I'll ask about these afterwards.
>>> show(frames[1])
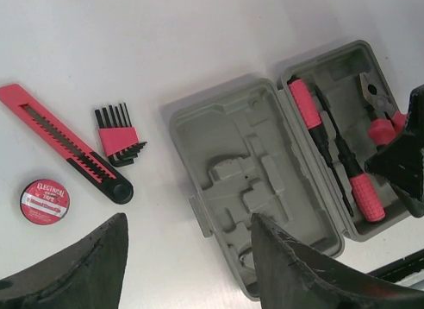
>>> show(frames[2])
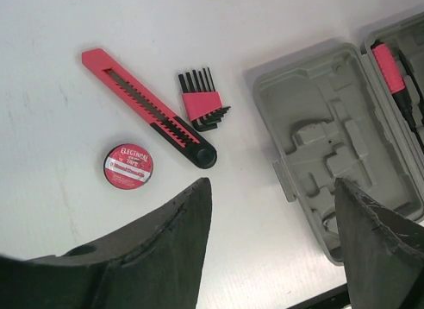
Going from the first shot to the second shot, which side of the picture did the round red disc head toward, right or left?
right
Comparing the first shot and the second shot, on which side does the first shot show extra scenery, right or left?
right
